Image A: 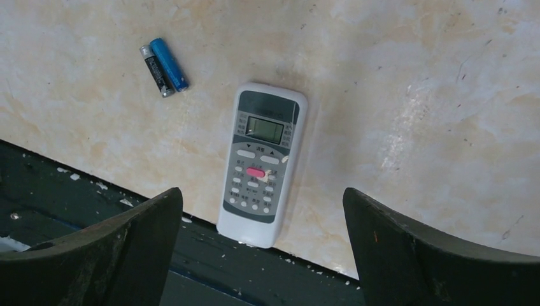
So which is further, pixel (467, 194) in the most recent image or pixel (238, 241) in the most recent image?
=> Pixel (238, 241) in the most recent image, it's more distant.
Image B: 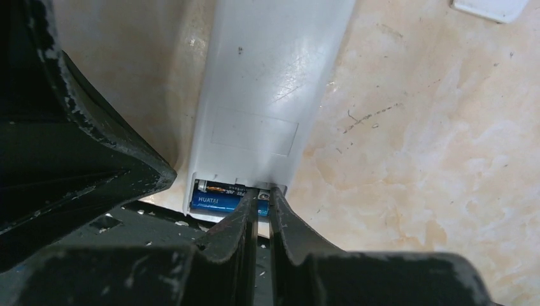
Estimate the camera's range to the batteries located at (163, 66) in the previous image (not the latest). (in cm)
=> Its depth is about 21.7 centimeters.
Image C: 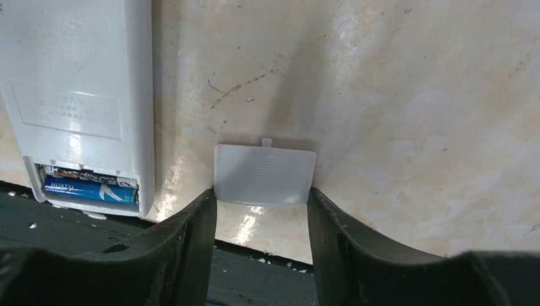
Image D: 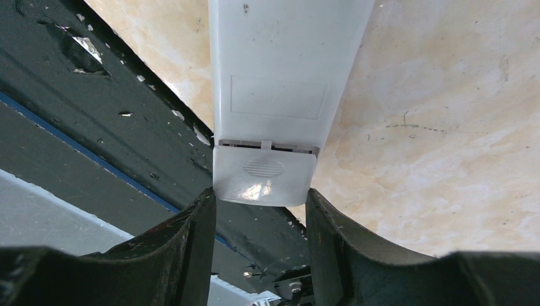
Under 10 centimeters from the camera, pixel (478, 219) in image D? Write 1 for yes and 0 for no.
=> 0
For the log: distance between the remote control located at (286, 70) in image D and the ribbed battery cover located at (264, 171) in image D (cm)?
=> Close to 5.2 centimeters.
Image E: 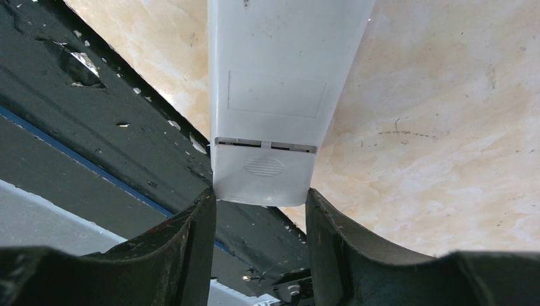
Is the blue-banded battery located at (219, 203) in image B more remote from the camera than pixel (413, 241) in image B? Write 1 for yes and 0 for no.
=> 0
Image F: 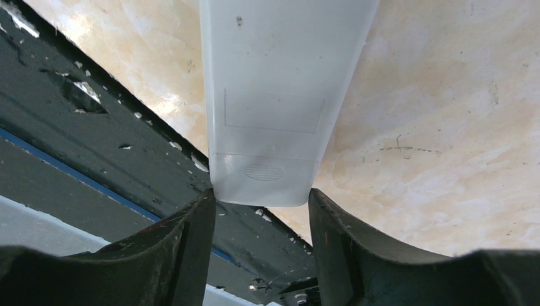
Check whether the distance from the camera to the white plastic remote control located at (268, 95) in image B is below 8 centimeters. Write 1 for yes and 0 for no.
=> 0
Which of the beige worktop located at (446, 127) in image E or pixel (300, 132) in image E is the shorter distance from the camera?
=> I'd say pixel (300, 132) in image E.
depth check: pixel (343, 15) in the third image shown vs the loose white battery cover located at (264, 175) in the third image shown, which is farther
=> The loose white battery cover located at (264, 175) in the third image shown is further.
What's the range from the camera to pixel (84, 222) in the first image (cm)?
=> That's 29.2 centimeters.
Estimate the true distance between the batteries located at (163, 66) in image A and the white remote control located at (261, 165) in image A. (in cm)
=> ~11.0 centimeters
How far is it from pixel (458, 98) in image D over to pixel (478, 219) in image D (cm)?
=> I'd say 13.3 centimeters.
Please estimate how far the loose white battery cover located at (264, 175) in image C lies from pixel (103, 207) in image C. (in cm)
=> About 8.2 centimeters apart.
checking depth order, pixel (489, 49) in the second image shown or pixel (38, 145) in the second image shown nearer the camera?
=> Pixel (38, 145) in the second image shown is the nearer one.
